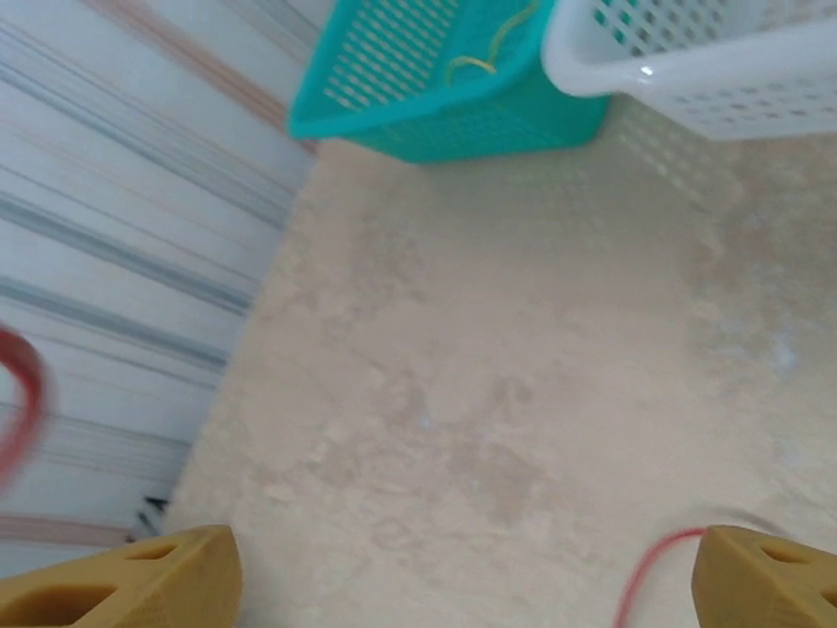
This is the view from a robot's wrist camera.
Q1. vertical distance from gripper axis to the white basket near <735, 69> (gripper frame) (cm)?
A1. Up by 6.9 centimetres.

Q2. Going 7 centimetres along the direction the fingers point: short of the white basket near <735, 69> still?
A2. Yep.

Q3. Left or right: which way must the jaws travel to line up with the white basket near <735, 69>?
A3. Right.

